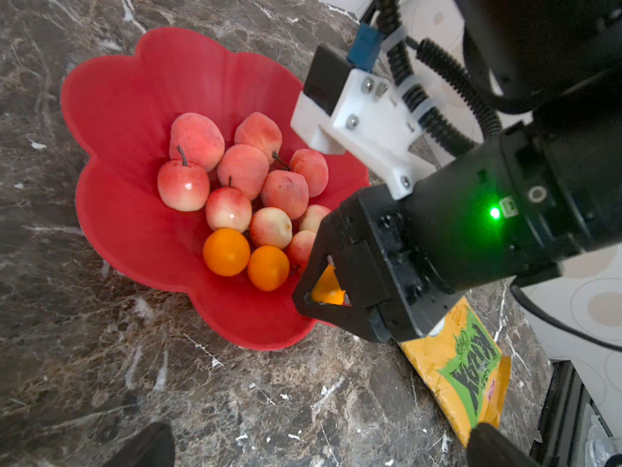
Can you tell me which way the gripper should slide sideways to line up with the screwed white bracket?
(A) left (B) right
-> (B) right
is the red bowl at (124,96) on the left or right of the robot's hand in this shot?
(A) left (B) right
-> (A) left
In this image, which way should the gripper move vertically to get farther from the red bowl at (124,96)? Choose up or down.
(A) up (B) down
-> (B) down
